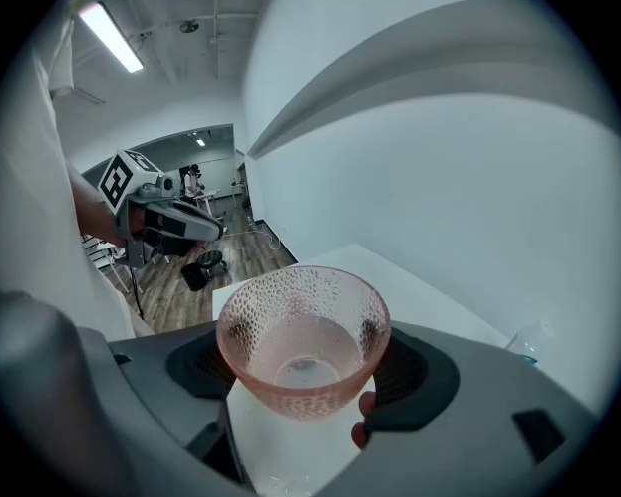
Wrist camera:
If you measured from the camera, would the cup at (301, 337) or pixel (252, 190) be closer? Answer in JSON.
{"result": "cup at (301, 337)"}
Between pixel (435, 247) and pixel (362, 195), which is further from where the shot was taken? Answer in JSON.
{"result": "pixel (362, 195)"}
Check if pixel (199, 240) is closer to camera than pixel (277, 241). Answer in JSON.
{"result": true}
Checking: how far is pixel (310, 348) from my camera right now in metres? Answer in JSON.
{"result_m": 0.088}
